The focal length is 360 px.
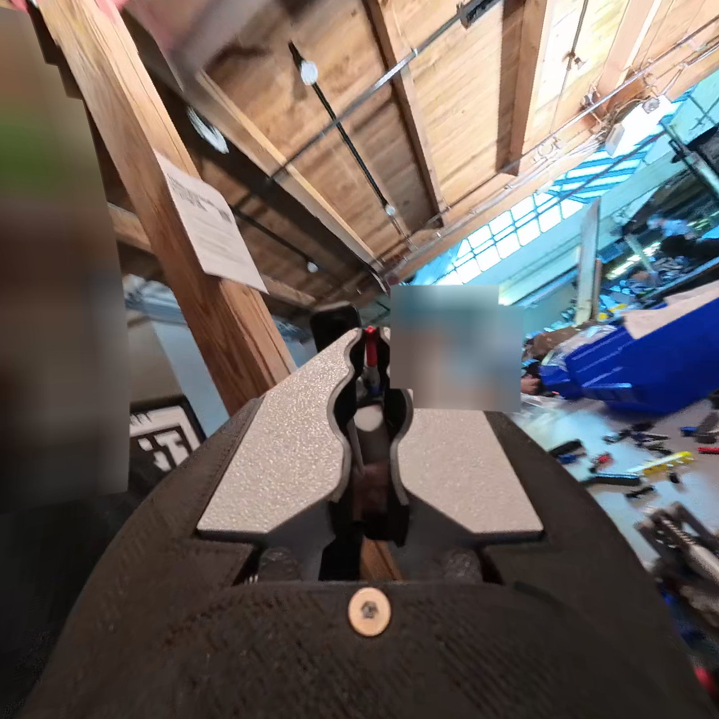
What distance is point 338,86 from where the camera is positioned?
293.5 cm

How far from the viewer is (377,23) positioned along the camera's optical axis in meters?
2.52

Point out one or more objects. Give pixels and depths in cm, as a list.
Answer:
- half-built chassis (717, 591): 14.4 cm

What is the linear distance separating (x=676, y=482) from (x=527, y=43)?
447.5 cm

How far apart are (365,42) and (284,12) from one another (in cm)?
69.3

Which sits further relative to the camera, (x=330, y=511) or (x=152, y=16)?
(x=152, y=16)

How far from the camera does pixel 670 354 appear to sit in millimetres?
452

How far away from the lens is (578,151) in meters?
4.81

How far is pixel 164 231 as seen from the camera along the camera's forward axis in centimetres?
110.6

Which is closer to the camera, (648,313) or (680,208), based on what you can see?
(648,313)

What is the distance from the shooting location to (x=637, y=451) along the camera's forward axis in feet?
1.31

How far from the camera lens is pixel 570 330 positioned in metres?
1.66

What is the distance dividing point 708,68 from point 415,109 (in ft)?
13.44

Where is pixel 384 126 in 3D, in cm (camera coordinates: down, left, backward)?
(-232.2, -25.2, -359.5)

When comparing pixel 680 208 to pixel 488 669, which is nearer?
pixel 488 669

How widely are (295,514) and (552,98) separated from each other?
5846mm

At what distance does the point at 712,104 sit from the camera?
484.7 cm

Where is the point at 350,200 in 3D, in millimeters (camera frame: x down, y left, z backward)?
(-1900, 97, -4309)
